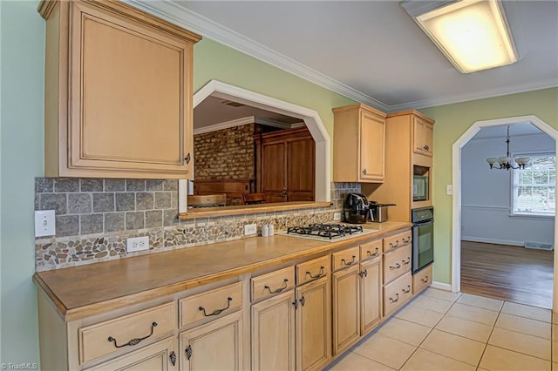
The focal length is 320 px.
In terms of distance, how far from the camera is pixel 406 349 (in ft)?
8.52

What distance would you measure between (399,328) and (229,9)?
3.00m

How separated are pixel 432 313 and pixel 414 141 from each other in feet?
6.17

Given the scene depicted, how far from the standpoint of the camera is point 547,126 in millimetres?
3396

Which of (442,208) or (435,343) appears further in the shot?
(442,208)

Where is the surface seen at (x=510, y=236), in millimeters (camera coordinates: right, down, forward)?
(5066, 1116, 6918)

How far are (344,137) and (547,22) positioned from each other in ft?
5.83

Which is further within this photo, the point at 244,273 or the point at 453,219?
the point at 453,219

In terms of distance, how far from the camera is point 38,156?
1.55m

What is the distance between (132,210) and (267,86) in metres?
1.48

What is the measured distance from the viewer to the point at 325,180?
337 cm

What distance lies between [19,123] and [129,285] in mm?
952

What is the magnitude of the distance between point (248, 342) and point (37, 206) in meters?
1.27

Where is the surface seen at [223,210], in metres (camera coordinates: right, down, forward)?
(-0.41, 0.19, 2.36)

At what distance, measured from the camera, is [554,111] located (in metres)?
3.35

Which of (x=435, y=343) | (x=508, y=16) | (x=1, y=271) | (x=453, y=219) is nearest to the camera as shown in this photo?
(x=1, y=271)

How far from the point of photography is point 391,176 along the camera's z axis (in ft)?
12.4

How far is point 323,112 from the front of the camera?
10.9 feet

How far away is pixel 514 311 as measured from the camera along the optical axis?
3.36 meters

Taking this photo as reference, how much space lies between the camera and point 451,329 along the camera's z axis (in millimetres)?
2939

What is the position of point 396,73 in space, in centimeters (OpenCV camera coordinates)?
(115, -110, 310)

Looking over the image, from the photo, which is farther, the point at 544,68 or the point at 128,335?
the point at 544,68

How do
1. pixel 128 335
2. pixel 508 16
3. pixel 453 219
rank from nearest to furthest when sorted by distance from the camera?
pixel 128 335, pixel 508 16, pixel 453 219
